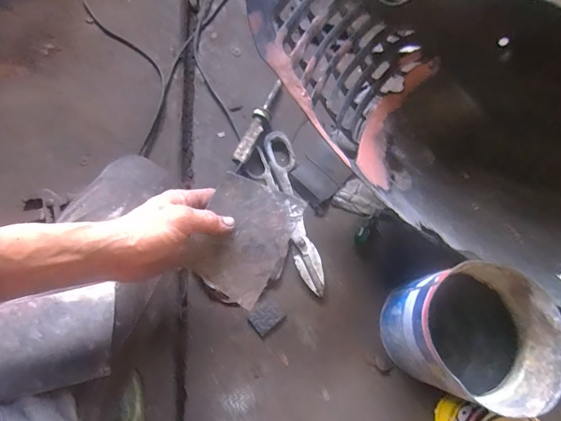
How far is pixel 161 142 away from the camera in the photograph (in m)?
0.68

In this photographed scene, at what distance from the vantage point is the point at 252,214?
1.243ft

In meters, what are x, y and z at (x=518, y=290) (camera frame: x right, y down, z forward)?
(0.300, 0.101, 0.477)

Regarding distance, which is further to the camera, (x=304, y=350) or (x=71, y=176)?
(x=71, y=176)

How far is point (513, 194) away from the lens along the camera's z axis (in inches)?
25.74

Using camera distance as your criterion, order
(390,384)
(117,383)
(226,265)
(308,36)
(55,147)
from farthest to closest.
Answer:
(55,147) > (390,384) > (308,36) > (117,383) > (226,265)

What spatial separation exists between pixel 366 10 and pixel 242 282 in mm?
436

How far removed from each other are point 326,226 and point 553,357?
34.8 centimetres

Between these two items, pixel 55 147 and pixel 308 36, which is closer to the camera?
pixel 308 36

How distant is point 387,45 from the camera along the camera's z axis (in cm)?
59.7

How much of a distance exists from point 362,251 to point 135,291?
1.225 feet

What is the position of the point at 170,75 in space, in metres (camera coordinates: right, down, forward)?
(-0.205, -0.251, 0.702)

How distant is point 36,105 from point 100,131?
13.7 centimetres

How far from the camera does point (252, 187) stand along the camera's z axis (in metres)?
0.38

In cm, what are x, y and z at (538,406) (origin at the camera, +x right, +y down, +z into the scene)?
(28.9, 21.9, 42.3)

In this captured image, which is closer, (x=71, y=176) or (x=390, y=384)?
(x=390, y=384)

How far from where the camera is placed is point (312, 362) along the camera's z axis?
0.60m

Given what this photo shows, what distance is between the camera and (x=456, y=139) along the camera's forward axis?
2.214 ft

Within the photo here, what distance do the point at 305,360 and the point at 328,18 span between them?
507mm

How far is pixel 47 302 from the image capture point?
37.3 cm

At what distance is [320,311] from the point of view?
61.3cm

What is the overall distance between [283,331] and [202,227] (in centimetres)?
32.8

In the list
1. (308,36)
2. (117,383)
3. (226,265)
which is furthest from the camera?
(308,36)
